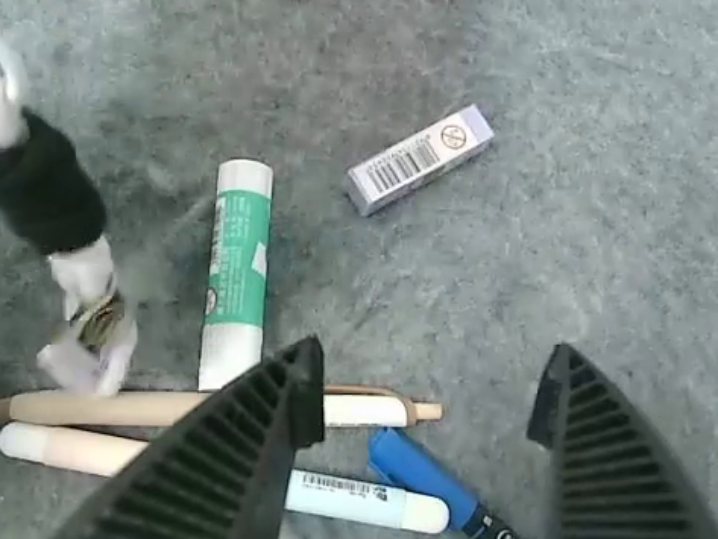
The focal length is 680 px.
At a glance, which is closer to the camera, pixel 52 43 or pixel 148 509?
pixel 148 509

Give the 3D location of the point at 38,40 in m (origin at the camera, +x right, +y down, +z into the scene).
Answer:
(-0.126, -0.090, 0.272)

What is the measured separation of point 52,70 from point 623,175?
0.758 feet

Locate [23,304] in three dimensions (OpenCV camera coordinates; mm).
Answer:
(-115, 12, 241)

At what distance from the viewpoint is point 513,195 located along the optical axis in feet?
0.886

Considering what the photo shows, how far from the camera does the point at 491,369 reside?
0.813ft

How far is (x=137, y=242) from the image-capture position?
0.251 meters

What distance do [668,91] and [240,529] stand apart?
0.909ft

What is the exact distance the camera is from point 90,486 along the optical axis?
22.7cm

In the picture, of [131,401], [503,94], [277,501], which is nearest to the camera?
[277,501]

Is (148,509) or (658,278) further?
(658,278)

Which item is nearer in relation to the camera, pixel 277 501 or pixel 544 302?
pixel 277 501

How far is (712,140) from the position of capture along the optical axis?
0.947ft

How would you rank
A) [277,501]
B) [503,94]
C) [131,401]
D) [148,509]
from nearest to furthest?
[148,509] → [277,501] → [131,401] → [503,94]

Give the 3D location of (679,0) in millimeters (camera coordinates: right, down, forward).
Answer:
(150, -126, 313)

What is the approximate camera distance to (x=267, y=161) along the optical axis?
26.5cm

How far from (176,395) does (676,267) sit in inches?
7.64

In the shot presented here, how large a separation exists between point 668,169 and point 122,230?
219 millimetres

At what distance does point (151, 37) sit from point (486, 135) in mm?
141

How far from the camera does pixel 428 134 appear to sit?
26.9 centimetres

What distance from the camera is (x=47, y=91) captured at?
0.872 ft

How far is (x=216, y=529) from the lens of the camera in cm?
8.9

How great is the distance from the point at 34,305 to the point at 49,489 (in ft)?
0.201
